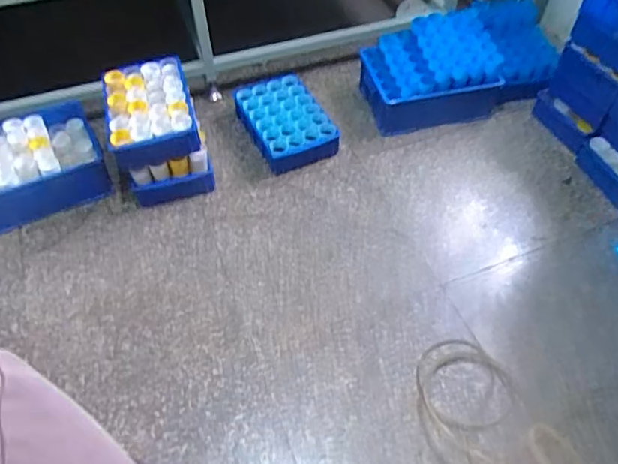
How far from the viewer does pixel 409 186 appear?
1.815 metres

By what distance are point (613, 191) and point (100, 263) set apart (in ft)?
5.395

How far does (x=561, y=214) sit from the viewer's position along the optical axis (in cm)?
174.0

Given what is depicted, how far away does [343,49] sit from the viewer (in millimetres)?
2155

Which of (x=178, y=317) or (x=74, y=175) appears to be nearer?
(x=178, y=317)

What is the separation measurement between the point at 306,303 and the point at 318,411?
12.66 inches

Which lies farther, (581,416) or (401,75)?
(401,75)

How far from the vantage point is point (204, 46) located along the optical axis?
1898 millimetres

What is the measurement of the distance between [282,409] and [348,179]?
812mm

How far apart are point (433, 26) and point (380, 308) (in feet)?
3.682

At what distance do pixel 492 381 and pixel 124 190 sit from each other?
1235 mm

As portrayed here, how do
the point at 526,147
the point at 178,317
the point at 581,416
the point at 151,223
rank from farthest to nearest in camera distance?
the point at 526,147
the point at 151,223
the point at 178,317
the point at 581,416

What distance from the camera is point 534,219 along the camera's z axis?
5.698 ft

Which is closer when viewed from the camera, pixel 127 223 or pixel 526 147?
pixel 127 223

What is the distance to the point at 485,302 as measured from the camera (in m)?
1.569

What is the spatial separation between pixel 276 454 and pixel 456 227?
88.8 centimetres

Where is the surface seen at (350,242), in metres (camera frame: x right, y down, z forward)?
(0.133, 0.032, 1.693)

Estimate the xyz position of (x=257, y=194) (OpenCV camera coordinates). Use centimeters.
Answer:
(-17.3, -12.5, 178.0)

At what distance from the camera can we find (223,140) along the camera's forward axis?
200.3 centimetres

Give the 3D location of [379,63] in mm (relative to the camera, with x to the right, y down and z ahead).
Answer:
(253, -607, 1906)

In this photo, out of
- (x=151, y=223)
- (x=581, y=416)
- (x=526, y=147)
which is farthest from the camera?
(x=526, y=147)

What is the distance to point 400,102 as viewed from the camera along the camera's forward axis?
6.198 feet

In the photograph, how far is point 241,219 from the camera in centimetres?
170.9
